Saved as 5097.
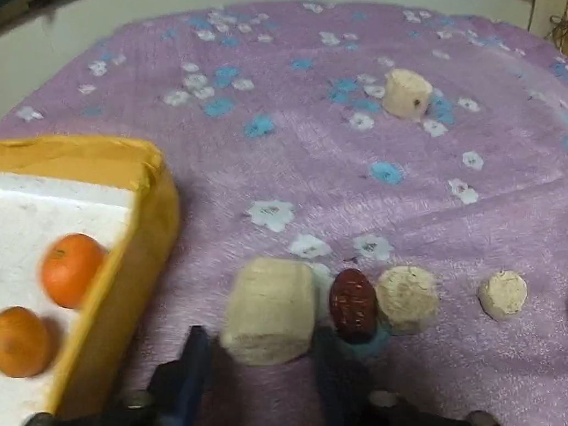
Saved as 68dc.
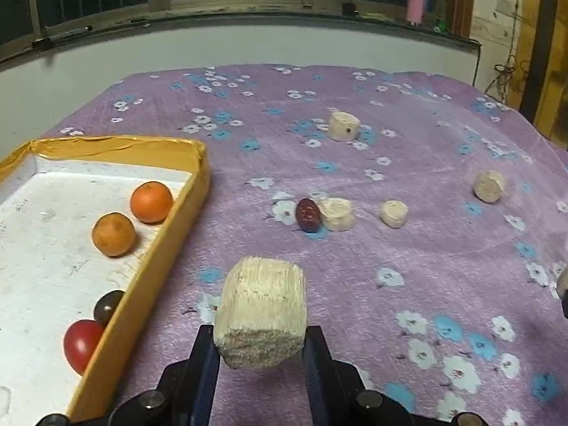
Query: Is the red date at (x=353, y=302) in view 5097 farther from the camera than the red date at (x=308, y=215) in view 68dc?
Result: No.
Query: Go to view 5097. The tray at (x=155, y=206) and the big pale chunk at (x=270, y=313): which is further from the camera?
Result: The tray.
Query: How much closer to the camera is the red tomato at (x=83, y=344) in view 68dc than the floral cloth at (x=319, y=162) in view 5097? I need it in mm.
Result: 45 millimeters.
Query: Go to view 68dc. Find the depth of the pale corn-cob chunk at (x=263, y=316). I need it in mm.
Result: 106 millimeters.
